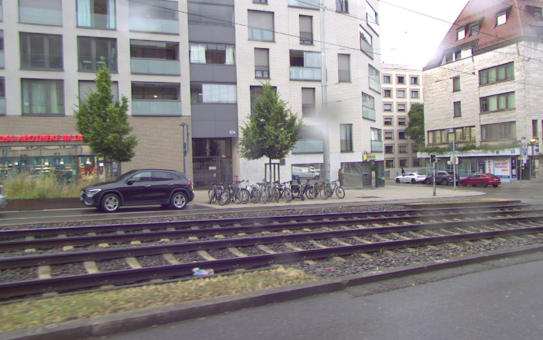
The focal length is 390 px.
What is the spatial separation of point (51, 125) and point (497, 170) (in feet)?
150

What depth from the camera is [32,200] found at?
49.6 feet

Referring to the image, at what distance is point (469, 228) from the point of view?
9.76 meters

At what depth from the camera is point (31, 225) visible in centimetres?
908

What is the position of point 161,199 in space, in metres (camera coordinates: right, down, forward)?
(-4.46, 1.13, 15.65)

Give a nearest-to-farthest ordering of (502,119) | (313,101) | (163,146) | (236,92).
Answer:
(163,146), (236,92), (313,101), (502,119)

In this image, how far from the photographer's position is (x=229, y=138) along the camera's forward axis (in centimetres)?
3176

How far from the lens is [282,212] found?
12.3 meters

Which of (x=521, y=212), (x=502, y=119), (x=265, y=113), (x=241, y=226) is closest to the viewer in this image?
(x=241, y=226)

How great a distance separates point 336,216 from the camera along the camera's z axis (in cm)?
1330

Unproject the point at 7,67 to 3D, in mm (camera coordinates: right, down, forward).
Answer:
(-16799, -6236, 23902)

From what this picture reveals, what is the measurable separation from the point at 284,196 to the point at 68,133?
15.2 meters

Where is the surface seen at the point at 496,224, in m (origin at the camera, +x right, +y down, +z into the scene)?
(6.73, 1.55, 12.24)

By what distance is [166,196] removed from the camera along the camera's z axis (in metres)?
15.7

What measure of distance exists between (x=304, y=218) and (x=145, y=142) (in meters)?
18.2

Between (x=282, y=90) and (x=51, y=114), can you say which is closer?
(x=51, y=114)

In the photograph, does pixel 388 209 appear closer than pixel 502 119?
Yes

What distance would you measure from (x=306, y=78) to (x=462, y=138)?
90.4 feet

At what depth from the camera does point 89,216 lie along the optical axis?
12.1 metres

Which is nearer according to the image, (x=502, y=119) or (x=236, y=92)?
(x=236, y=92)

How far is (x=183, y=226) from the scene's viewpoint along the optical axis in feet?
34.3

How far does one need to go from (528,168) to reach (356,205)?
3907 centimetres

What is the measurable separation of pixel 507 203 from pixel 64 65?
26745mm
